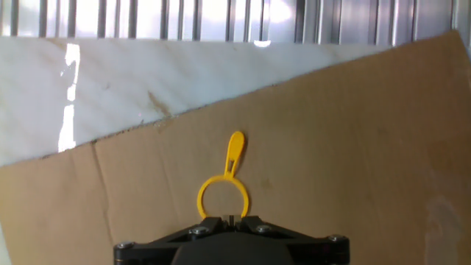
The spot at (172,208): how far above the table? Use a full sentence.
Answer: Measured up from the table, the spot at (172,208) is at 0.0 cm.
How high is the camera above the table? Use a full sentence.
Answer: The lens's height over the table is 37.1 cm.
